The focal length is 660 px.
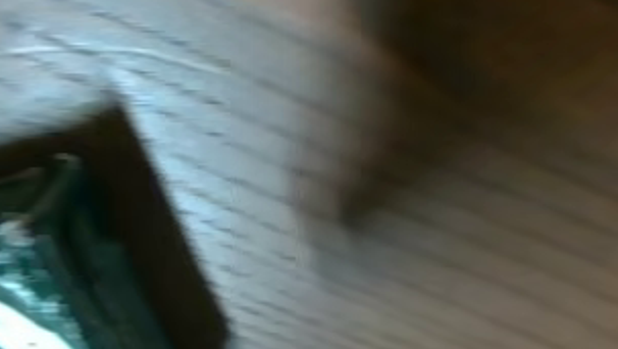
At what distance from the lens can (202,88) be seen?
0.335 ft

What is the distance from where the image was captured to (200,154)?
0.107 m

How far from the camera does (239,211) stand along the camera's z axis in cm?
11.2

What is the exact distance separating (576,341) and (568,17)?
0.059m

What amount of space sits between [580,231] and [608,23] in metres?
0.033

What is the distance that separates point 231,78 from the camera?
0.101m

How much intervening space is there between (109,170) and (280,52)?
3.5 cm

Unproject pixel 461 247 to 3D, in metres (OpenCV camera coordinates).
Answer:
(0.025, 0.013, 0.114)

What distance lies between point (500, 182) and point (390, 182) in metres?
0.017

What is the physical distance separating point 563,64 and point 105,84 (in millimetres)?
67

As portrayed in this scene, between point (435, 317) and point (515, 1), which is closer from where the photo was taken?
point (515, 1)

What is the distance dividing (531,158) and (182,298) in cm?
6.4

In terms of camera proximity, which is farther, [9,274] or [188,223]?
[188,223]

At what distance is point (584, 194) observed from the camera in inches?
4.29

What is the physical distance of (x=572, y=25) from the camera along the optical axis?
0.097m

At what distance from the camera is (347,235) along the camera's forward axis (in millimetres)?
114

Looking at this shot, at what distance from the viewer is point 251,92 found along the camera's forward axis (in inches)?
4.02

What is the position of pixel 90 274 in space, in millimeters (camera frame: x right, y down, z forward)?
(-34, 16, 100)

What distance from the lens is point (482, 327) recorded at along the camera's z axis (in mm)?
122

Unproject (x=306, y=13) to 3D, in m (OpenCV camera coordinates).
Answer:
(-0.001, -0.023, 0.097)
